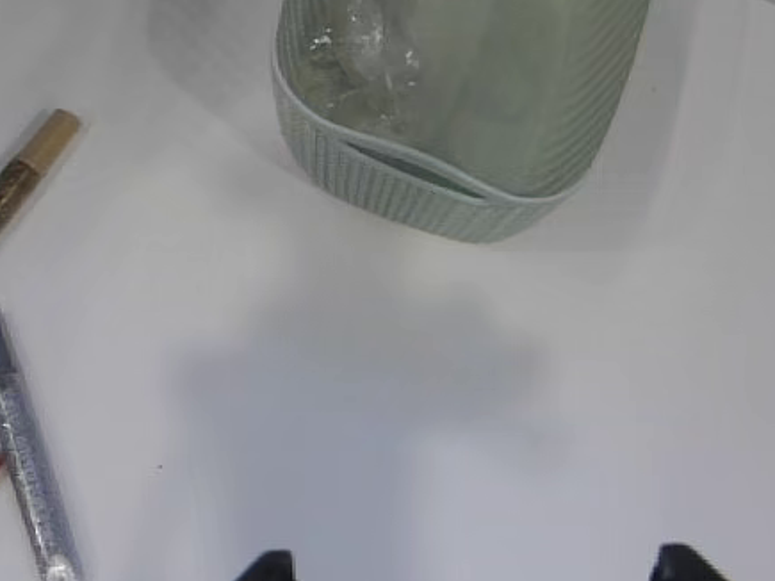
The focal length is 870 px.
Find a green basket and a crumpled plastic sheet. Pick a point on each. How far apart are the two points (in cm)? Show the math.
Green basket: pixel (460, 102), depth: about 46.7 cm
Crumpled plastic sheet: pixel (353, 49), depth: about 42.6 cm
Gap in the image plane: about 5.2 cm
Depth gap = 46.7 - 42.6 = 4.1 cm
Straight-line distance = sqrt(gap in the image plane^2 + depth gap^2) = sqrt(5.2^2 + 4.1^2) = 6.6 cm
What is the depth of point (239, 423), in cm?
41.4
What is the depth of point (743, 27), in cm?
53.9
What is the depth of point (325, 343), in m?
0.432
